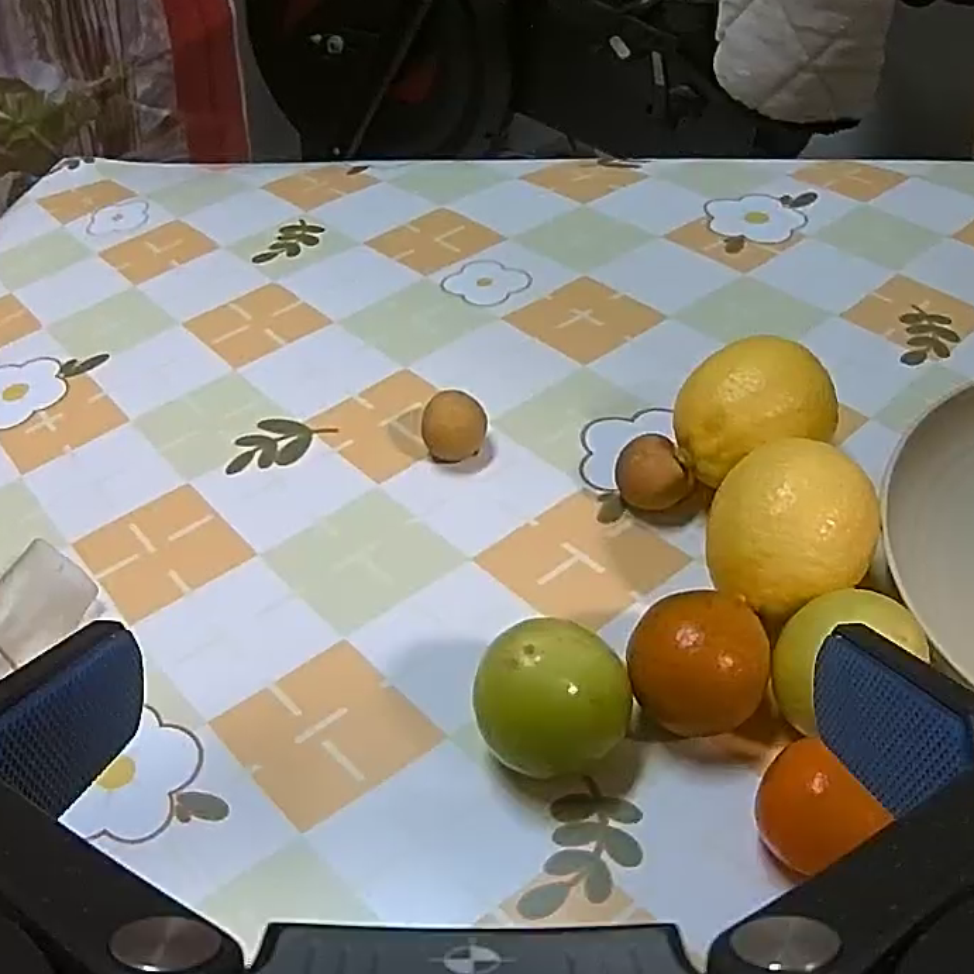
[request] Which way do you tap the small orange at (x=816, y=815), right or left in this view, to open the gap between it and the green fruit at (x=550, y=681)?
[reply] right
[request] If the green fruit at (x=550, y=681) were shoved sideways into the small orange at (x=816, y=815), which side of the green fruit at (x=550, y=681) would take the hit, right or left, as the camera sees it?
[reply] right
